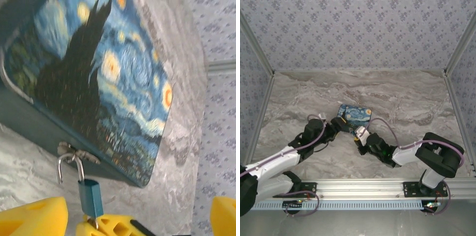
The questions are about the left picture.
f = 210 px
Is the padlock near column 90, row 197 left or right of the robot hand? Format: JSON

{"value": "left"}

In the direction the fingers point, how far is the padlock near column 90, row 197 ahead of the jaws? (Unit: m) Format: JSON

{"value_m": 0.041}

